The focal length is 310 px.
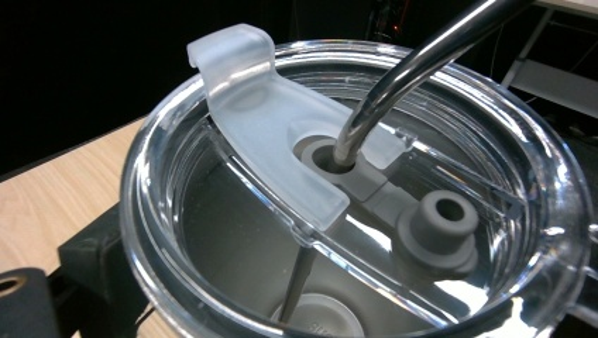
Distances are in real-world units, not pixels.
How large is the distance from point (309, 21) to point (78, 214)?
53.37 inches

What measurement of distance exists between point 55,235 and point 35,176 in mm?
124

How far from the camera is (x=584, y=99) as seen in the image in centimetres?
137.1

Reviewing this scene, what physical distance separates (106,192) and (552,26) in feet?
5.798

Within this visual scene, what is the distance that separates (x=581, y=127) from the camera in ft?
5.248

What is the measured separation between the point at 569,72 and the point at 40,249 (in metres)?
1.946

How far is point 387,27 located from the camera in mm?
1741

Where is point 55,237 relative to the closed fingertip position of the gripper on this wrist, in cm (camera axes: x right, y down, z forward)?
(-31.2, 7.9, 26.7)

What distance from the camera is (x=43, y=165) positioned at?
45.9cm

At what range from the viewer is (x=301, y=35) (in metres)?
1.501

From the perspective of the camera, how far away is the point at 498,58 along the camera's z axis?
4.965ft

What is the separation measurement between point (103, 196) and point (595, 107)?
186.9 centimetres

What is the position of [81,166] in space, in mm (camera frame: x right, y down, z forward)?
(-330, -3, 462)

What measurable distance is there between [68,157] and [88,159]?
0.031 meters

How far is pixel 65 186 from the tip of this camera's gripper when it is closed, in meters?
0.471

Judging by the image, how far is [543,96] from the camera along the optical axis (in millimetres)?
1416

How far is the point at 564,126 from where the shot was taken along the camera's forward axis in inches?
64.50

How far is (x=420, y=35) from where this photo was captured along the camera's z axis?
165.3cm

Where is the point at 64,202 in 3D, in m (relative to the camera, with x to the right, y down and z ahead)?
(-0.321, 0.046, 0.416)

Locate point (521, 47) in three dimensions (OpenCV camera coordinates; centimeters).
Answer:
(103.8, -56.8, 141.8)
